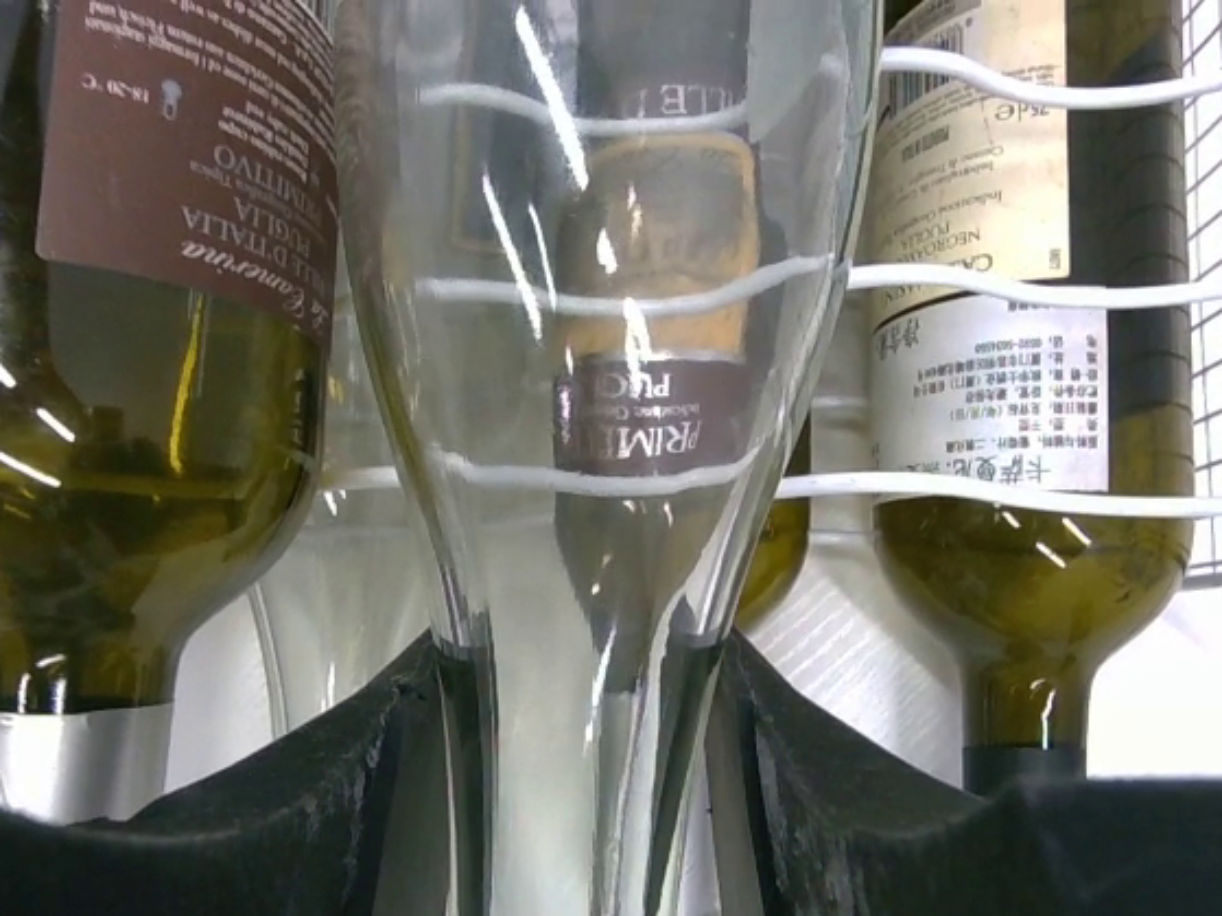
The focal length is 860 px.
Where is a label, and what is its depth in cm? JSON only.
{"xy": [191, 125], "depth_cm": 12.2}
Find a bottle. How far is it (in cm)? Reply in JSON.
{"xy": [989, 388], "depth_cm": 19.0}
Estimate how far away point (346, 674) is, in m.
0.24
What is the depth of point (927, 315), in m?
0.20
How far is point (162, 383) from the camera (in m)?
0.12
